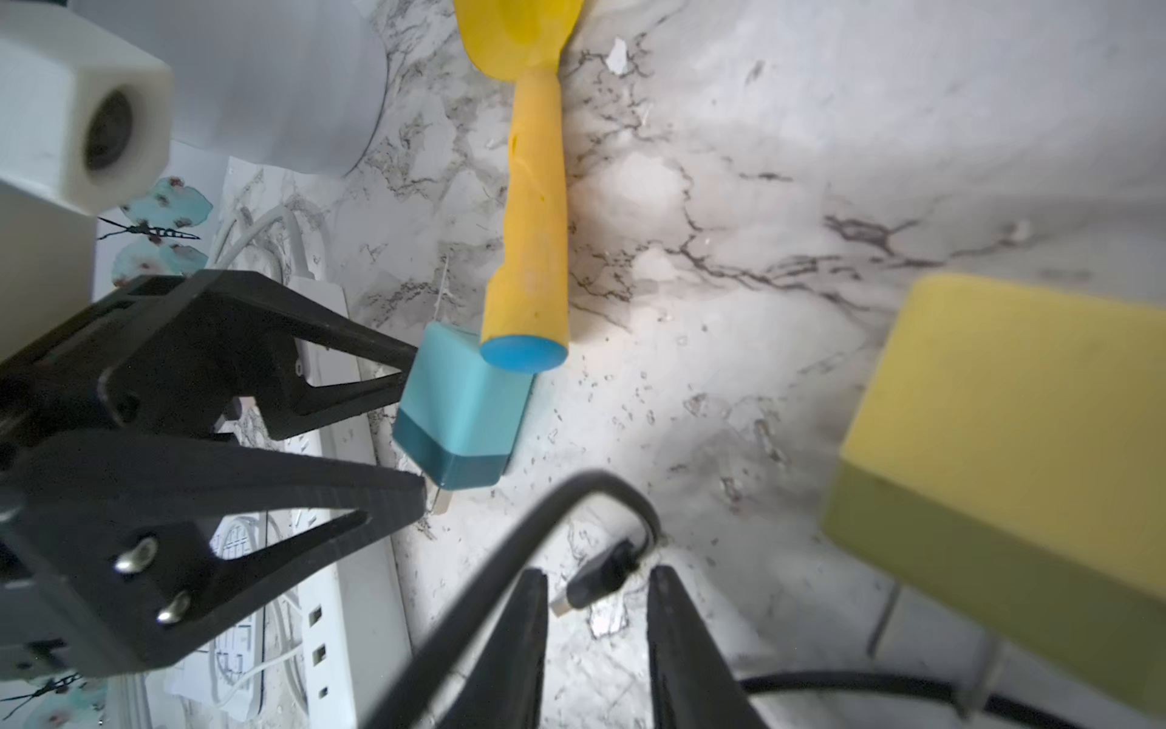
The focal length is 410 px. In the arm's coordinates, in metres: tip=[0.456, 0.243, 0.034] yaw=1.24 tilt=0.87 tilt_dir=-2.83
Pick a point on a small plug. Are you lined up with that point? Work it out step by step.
Small plug: at (605, 573)
Where the gripper would land if it went straight down: (637, 570)
Offset right in the image ≈ -0.009 m
Offset up in the image ≈ -0.001 m
Image right, in the arm's axes = (cos(yaw), sin(yaw)) = (cos(1.24), sin(1.24)) = (0.325, 0.946)
Image up, in the arm's axes = (-sin(yaw), cos(yaw)) = (-0.946, 0.325)
Move = offset right × image right + offset up × image up = -0.009 × (0.325, 0.946) + (-0.001) × (-0.946, 0.325) = (-0.002, -0.009) m
Target = tip + move = (0.456, 0.243) + (-0.002, -0.009) = (0.454, 0.234) m
Distance to move = √((-0.002)² + (-0.009)²) = 0.009 m
Lined up (within 0.02 m)? 0.009 < 0.02, so yes
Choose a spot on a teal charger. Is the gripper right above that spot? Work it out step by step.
Teal charger: at (463, 401)
Where the gripper would land if it went straight down: (637, 570)
Offset right in the image ≈ -0.048 m
Offset up in the image ≈ 0.045 m
Image right, in the arm's axes = (cos(yaw), sin(yaw)) = (cos(1.24), sin(1.24)) = (0.325, 0.946)
Image up, in the arm's axes = (-sin(yaw), cos(yaw)) = (-0.946, 0.325)
Move = offset right × image right + offset up × image up = -0.048 × (0.325, 0.946) + 0.045 × (-0.946, 0.325) = (-0.058, -0.031) m
Target = tip + move = (0.456, 0.243) + (-0.058, -0.031) = (0.398, 0.212) m
Distance to move = √((-0.058)² + (-0.031)²) = 0.066 m
Lined up (within 0.02 m)? 0.066 ≥ 0.02, so no
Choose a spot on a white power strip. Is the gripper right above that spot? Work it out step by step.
White power strip: at (358, 651)
Where the gripper would land if it went straight down: (637, 570)
Offset right in the image ≈ -0.116 m
Offset up in the image ≈ -0.042 m
Image right, in the arm's axes = (cos(yaw), sin(yaw)) = (cos(1.24), sin(1.24)) = (0.325, 0.946)
Image up, in the arm's axes = (-sin(yaw), cos(yaw)) = (-0.946, 0.325)
Move = offset right × image right + offset up × image up = -0.116 × (0.325, 0.946) + (-0.042) × (-0.946, 0.325) = (0.002, -0.123) m
Target = tip + move = (0.456, 0.243) + (0.002, -0.123) = (0.458, 0.120) m
Distance to move = √(0.002² + (-0.123)²) = 0.123 m
Lined up (within 0.02 m)? 0.123 ≥ 0.02, so no
